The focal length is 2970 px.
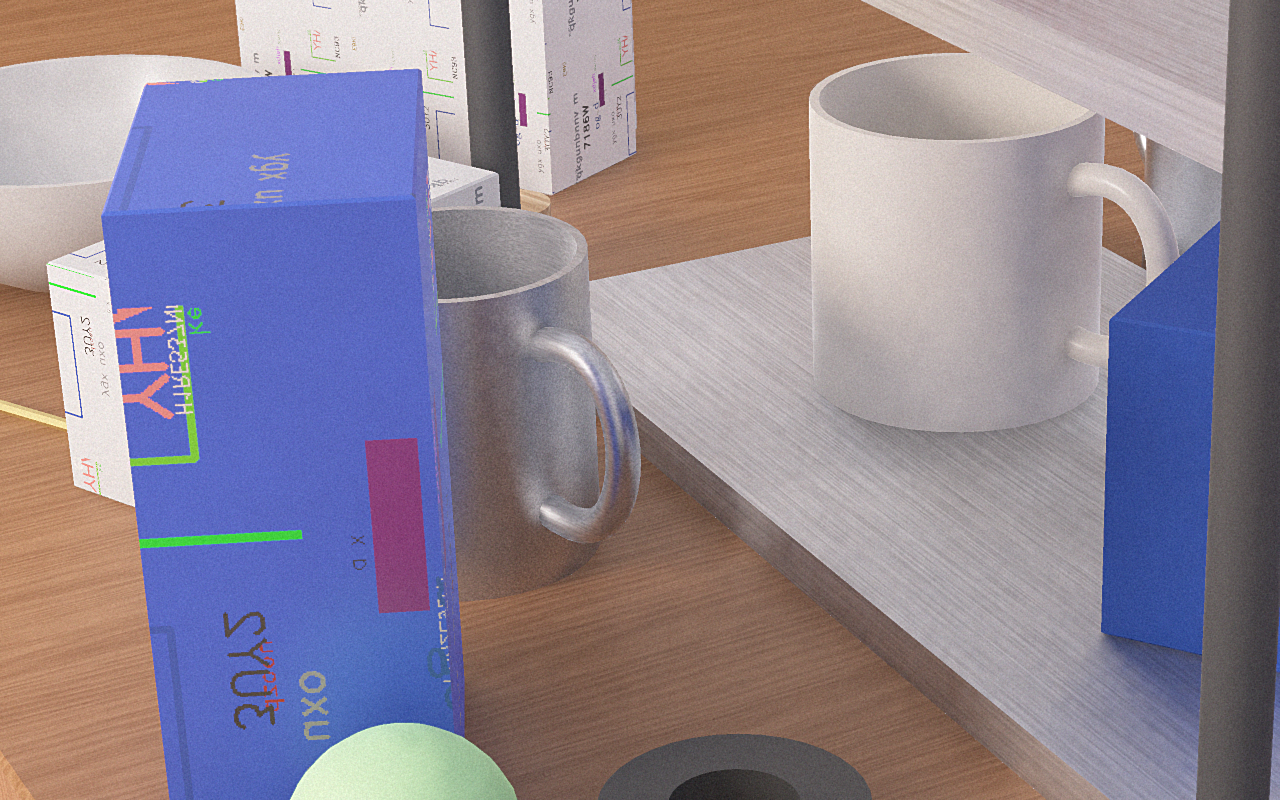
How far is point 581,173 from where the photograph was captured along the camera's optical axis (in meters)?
1.192

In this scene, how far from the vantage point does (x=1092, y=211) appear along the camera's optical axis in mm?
915

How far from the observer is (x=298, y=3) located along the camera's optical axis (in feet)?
4.006

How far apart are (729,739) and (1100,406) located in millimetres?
240

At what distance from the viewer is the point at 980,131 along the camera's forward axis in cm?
97.2

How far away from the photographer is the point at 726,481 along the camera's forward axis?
0.893 m

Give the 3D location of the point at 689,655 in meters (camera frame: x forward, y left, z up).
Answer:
(0.825, -0.014, -0.071)

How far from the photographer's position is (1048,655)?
786 mm

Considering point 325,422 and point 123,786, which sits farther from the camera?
point 123,786

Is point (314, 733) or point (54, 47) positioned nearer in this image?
point (314, 733)

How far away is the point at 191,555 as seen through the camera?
2.262 ft

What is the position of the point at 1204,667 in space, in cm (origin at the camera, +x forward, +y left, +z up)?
(65.3, -12.4, -5.9)

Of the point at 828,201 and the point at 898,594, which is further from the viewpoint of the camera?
the point at 828,201

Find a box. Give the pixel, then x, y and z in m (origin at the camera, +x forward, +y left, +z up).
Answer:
(285, 420), at (0.677, 0.081, -0.005)

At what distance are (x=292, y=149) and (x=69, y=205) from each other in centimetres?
37.2

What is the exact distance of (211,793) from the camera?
2.345 feet

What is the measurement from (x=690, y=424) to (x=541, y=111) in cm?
26.8

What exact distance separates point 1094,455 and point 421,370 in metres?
0.294
